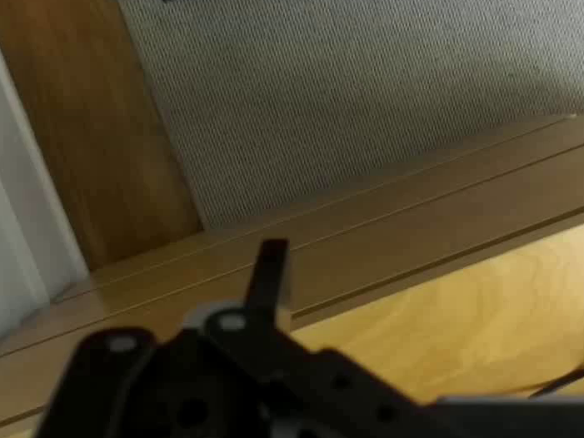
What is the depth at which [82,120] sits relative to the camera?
3.641ft

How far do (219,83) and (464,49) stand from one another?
17.80 inches

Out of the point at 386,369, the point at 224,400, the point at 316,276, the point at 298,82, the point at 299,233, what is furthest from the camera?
the point at 298,82

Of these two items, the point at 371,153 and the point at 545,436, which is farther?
the point at 371,153

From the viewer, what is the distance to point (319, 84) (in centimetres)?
110.4

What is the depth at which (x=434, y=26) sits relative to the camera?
3.578ft

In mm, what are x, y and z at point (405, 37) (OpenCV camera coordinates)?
(207, -331, 1093)

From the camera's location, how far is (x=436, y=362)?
391mm

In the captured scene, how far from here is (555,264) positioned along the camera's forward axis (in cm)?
38.4

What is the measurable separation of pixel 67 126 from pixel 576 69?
93.5 cm

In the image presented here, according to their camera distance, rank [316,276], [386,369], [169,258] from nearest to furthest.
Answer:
1. [386,369]
2. [316,276]
3. [169,258]

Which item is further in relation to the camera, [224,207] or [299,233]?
[224,207]

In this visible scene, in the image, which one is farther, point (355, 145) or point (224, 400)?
point (355, 145)

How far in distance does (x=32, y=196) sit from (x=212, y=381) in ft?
3.343

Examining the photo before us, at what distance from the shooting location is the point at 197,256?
0.846 metres

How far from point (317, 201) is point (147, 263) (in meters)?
0.283

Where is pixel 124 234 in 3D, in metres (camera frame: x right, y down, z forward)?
(-0.302, 0.027, 1.137)

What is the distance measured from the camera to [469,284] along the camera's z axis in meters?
0.384

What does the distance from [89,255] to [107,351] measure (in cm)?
108.6

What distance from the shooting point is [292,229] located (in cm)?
78.3

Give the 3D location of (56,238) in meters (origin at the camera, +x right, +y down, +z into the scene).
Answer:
(-0.399, 0.032, 1.072)

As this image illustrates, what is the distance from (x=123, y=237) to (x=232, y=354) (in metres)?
1.069

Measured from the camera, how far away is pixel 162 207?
1.131 metres
